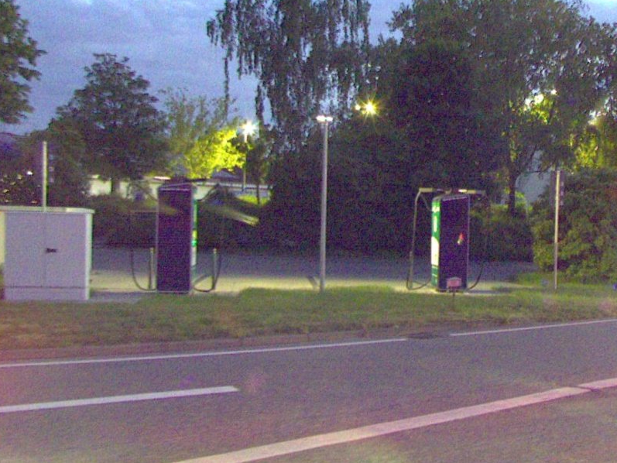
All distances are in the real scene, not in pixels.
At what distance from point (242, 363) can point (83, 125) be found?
3907 cm

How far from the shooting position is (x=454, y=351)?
991 centimetres

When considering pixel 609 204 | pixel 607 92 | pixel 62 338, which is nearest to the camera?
pixel 62 338

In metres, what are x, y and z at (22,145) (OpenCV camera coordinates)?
(-12.32, -3.61, 34.64)

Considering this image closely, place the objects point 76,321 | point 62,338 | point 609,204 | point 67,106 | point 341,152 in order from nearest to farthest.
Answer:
point 62,338 < point 76,321 < point 609,204 < point 341,152 < point 67,106

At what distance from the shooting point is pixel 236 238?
1351 inches

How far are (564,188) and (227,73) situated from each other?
63.7 ft

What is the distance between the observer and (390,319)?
474 inches

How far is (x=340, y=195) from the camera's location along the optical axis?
114 ft

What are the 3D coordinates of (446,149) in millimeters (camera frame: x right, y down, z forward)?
(7235, -4111, 39637)

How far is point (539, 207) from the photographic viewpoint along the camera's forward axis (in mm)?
23428

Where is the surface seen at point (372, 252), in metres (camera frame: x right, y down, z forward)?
(2.94, 0.88, 34.58)

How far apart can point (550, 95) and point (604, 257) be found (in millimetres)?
22893

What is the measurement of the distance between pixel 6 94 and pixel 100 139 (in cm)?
2456

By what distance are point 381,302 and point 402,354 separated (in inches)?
216

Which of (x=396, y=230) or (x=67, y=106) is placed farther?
(x=67, y=106)

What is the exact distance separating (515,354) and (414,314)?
3516 millimetres

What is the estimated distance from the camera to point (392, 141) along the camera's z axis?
115 feet

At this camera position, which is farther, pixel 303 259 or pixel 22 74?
pixel 303 259

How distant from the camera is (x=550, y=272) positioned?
22.1 meters

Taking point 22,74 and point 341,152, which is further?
point 341,152

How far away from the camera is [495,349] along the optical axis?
9894 millimetres

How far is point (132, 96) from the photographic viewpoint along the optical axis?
4678cm
